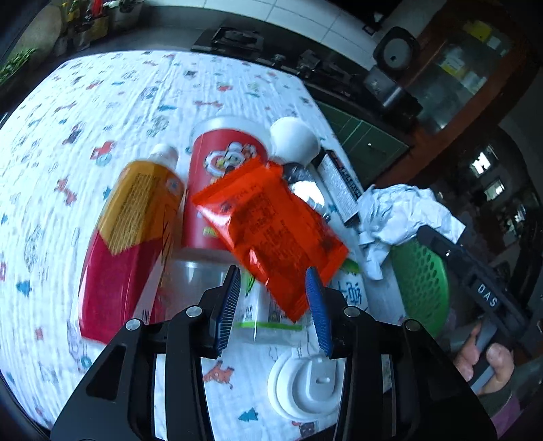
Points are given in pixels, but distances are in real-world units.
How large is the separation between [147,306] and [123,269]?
0.03 meters

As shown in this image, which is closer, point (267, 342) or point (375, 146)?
point (267, 342)

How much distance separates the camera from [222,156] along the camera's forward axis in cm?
16.1

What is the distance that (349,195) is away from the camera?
0.880ft

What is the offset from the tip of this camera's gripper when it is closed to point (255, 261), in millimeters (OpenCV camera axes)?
(-11, -7, 6)

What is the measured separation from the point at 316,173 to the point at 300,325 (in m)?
0.24

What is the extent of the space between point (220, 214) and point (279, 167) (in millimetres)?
61

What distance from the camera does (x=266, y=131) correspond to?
0.19m

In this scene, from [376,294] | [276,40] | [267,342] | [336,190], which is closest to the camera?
[267,342]

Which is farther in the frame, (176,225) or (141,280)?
(176,225)

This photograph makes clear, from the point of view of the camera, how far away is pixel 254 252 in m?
0.14

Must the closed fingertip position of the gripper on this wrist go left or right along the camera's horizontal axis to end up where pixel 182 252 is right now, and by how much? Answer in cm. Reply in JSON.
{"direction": "left", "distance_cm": 6.6}

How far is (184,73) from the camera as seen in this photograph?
341 millimetres

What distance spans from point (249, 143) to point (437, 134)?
44.67 inches

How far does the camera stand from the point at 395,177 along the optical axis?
1.06 metres

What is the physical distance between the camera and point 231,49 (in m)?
0.59

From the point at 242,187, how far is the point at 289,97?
406 millimetres

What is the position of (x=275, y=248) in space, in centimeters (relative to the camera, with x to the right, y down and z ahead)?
(0.1, 2.0, 14.7)

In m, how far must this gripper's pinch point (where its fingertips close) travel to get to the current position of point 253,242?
0.03

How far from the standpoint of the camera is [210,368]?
14.0 centimetres

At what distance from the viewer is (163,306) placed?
113 mm

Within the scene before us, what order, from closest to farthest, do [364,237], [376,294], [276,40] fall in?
[364,237] → [376,294] → [276,40]

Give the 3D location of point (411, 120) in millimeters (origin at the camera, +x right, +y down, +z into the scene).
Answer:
(703, -503, 808)

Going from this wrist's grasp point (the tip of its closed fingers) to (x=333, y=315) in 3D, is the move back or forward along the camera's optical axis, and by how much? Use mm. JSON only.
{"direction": "back", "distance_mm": 55}

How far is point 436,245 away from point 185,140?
1.029ft

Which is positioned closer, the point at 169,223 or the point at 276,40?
the point at 169,223

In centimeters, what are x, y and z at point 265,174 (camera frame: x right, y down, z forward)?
(-0.6, -3.4, 15.5)
